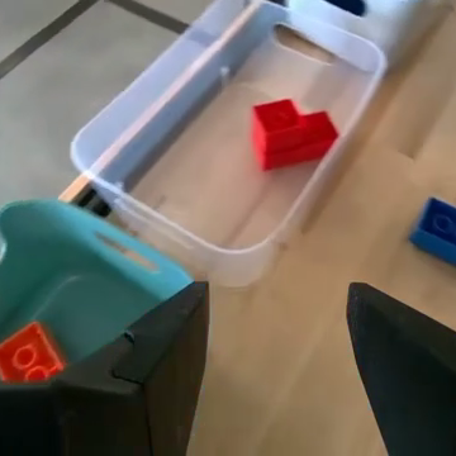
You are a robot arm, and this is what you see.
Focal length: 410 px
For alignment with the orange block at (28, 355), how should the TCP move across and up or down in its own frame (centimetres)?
Left 14.6cm, down 10.1cm
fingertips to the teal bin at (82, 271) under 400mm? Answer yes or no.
Yes
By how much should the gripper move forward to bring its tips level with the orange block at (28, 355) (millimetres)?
112mm
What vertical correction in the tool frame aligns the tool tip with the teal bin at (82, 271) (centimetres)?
Down 6.7cm
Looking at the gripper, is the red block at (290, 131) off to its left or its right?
Right
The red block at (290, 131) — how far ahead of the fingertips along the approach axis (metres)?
0.204m
